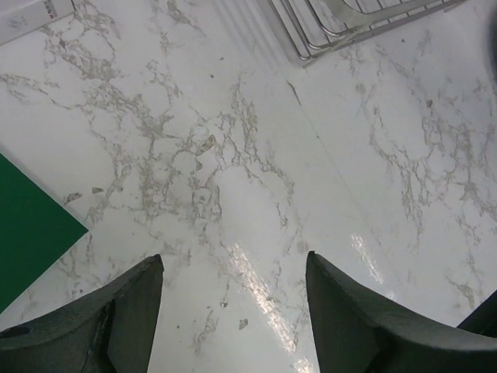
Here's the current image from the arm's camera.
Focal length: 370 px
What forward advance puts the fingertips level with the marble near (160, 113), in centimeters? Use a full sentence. Counting only the direction the gripper points, the marble near (160, 113) is ahead of the jaw tips by 20.7 cm.
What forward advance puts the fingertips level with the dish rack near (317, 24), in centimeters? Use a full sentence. Counting only the direction the gripper points, the dish rack near (317, 24) is ahead of the jaw tips by 34.0 cm.
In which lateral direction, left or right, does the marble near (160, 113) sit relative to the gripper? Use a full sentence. From the hand's current position, the marble near (160, 113) is to the left.
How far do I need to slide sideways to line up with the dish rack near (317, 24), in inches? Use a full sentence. With respect to the gripper tips, the lateral displacement of the dish rack near (317, 24) is 3.6 in to the right.
